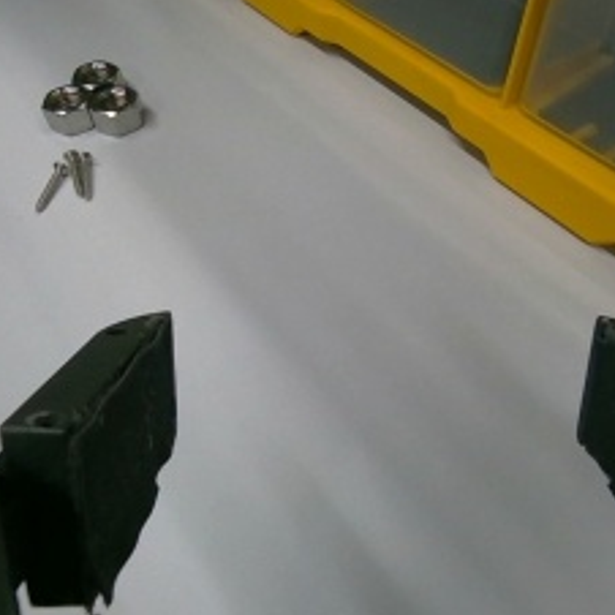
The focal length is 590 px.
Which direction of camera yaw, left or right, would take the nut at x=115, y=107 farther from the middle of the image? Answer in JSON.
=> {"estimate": "right"}
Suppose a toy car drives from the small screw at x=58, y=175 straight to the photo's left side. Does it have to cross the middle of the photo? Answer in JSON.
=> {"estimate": "no"}
